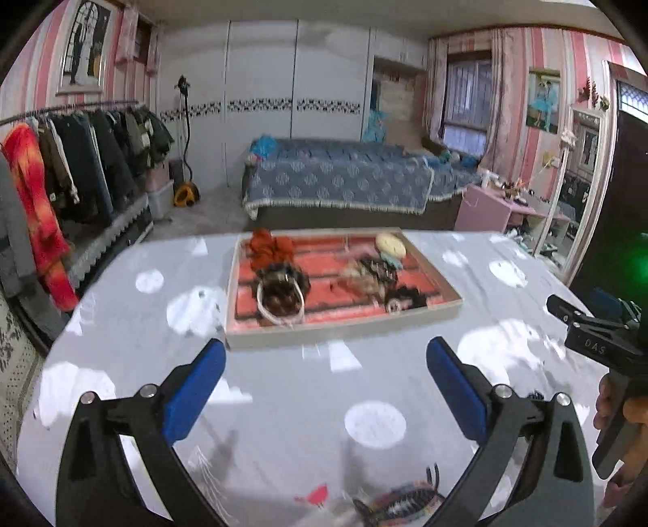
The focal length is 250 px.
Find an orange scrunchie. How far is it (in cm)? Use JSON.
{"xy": [266, 249], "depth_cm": 42.1}
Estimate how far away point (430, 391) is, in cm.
24.4
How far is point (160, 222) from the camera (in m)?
2.338
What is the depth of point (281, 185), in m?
1.505
